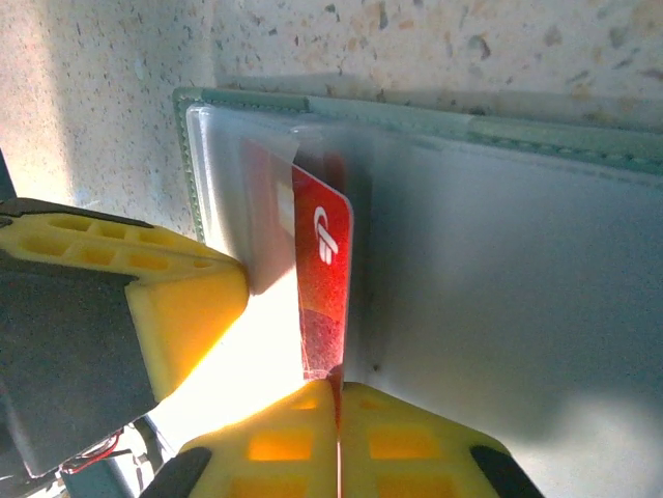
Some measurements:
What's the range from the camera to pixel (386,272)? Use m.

about 0.096 m

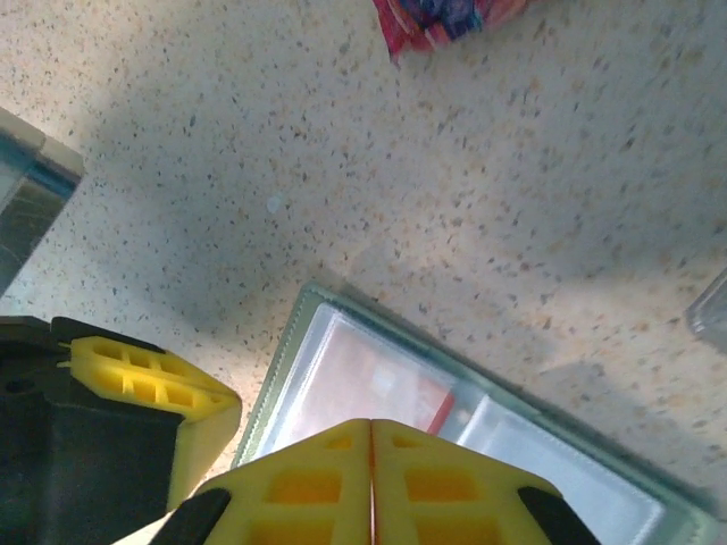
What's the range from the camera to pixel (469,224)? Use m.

about 0.163 m

